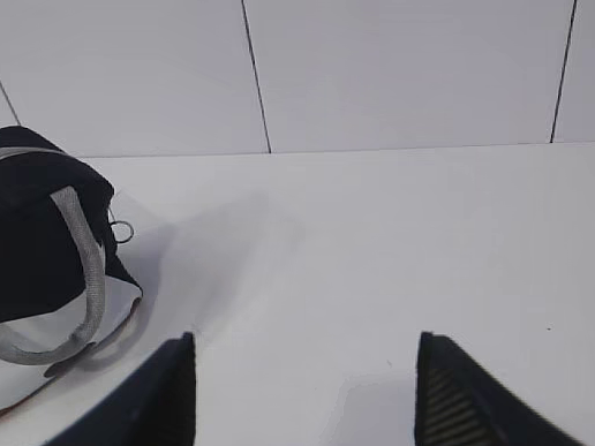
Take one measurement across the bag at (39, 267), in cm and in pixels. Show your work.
Physical span ~ 23.8 cm
Opposite edges: (39, 136), (39, 387)
Span in the image = 387 - 136 = 251 px
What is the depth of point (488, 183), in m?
0.721
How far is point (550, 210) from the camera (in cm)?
66.4
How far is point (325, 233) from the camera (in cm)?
68.3
